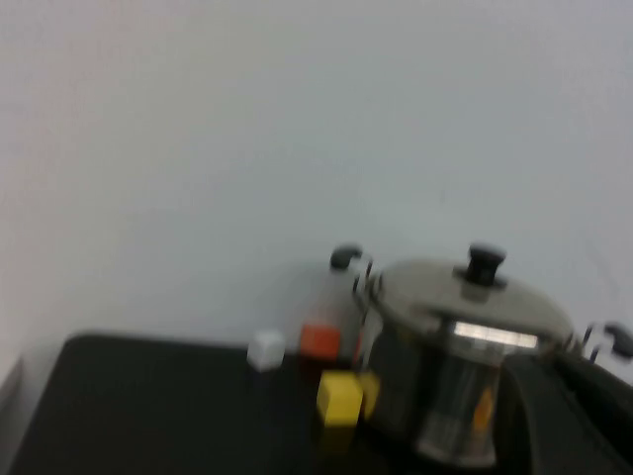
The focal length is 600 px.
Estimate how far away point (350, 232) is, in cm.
71.8
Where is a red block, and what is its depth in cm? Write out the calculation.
Pixel: (318, 341)
Endpoints: (301, 341), (340, 343)
Apparent size = sqrt((340 - 301)^2 + (343 - 341)^2) = 39 px
True size: about 5.0 cm
Depth = focal length * true size / apparent size = 600 * 5.0 / 39 = 76.9 cm
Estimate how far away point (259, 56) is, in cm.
62.0
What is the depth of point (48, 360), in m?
0.70
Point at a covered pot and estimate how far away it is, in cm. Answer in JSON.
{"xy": [445, 397], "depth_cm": 56.8}
